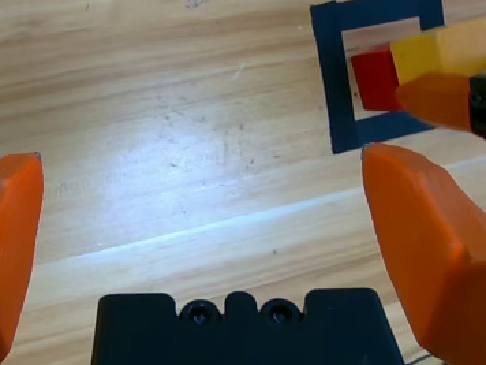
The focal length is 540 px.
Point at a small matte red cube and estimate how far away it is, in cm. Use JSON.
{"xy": [373, 66], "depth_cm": 35.3}
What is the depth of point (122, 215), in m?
0.347
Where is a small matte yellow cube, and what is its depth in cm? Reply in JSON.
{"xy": [459, 48], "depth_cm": 29.8}
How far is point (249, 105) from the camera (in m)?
0.359
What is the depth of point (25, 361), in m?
0.340
